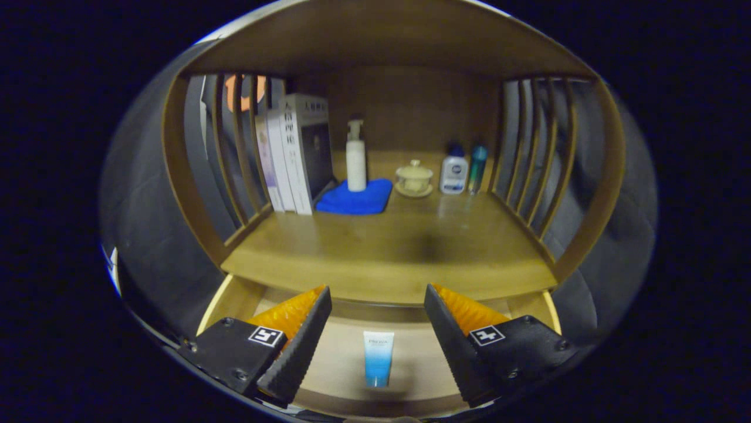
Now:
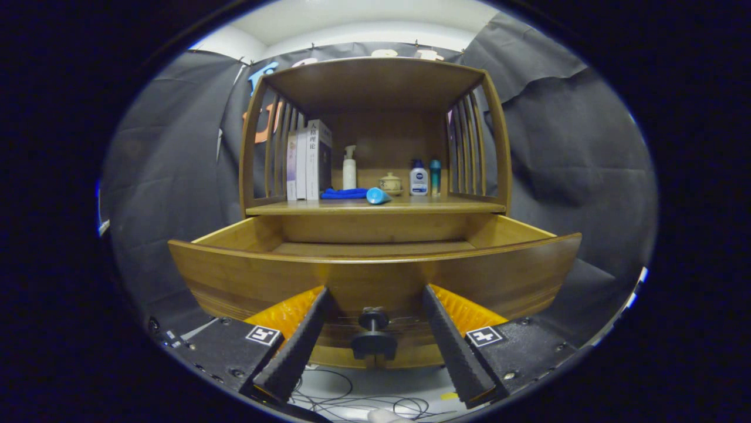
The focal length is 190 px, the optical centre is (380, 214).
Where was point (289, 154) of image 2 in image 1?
[262, 151]
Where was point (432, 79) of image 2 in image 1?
[504, 39]
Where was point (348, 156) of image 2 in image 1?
[353, 136]
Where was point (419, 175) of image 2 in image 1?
[456, 168]
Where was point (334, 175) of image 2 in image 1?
[336, 160]
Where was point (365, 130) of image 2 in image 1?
[378, 94]
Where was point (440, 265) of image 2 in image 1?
moved
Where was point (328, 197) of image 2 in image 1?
[325, 210]
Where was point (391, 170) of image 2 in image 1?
[417, 155]
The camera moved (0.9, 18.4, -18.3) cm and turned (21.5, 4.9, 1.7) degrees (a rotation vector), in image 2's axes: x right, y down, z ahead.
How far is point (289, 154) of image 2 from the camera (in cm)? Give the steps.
Same point in image 1: (262, 151)
Lens distortion: too large to triangulate
Depth by eye ≈ 48.9 cm
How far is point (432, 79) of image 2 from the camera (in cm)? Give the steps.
Same point in image 1: (504, 39)
Lens distortion: too large to triangulate
Depth by eye ≈ 35.8 cm
